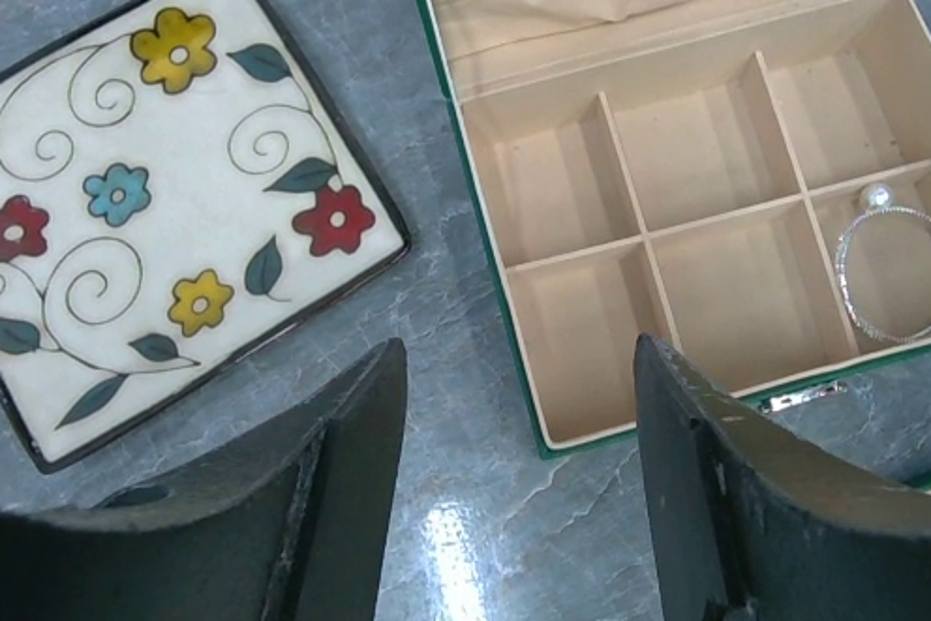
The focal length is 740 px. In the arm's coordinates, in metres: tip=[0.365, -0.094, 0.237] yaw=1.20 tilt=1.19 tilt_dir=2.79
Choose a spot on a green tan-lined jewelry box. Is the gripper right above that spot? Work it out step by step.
Green tan-lined jewelry box: at (686, 70)
Where the gripper would land: (541, 428)
Gap right in the picture ≈ 0.075 m
Gap up in the picture ≈ 0.179 m
Picture right, in the arm's axes = (cos(yaw), sin(yaw)) = (cos(1.20), sin(1.20)) = (0.362, 0.932)
Picture up, in the arm's axes = (-sin(yaw), cos(yaw)) = (-0.932, 0.362)
Move = gap right × picture right + gap up × picture up = 0.075 × (0.362, 0.932) + 0.179 × (-0.932, 0.362) = (-0.140, 0.135) m
New position = tip + move = (0.365, -0.094) + (-0.140, 0.135) = (0.225, 0.041) m
Distance to move = √((-0.140)² + 0.135²) = 0.194 m
Lined up (within 0.02 m)? 0.194 ≥ 0.02, so no
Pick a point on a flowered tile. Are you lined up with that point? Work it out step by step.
Flowered tile: at (154, 192)
Where the gripper would land: (541, 428)
Gap right in the picture ≈ -0.206 m
Gap up in the picture ≈ 0.129 m
Picture right, in the arm's axes = (cos(yaw), sin(yaw)) = (cos(1.20), sin(1.20)) = (0.362, 0.932)
Picture up, in the arm's axes = (-sin(yaw), cos(yaw)) = (-0.932, 0.362)
Move = gap right × picture right + gap up × picture up = -0.206 × (0.362, 0.932) + 0.129 × (-0.932, 0.362) = (-0.195, -0.145) m
New position = tip + move = (0.365, -0.094) + (-0.195, -0.145) = (0.170, -0.239) m
Distance to move = √((-0.195)² + (-0.145)²) = 0.243 m
Lined up (within 0.02 m)? 0.243 ≥ 0.02, so no
